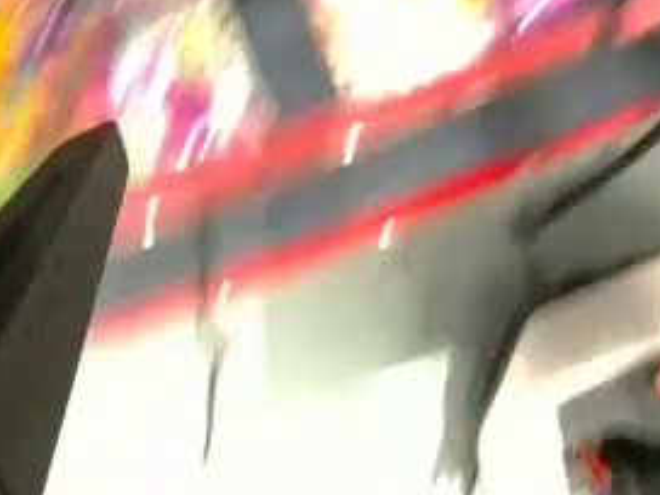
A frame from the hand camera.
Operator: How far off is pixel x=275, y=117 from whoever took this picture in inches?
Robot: Its depth is about 23 inches.
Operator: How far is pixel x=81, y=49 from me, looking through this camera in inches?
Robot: Its depth is about 22 inches.
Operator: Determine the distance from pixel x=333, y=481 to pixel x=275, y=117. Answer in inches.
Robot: They're about 26 inches apart.
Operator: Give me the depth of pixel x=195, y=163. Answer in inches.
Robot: 23 inches or so.
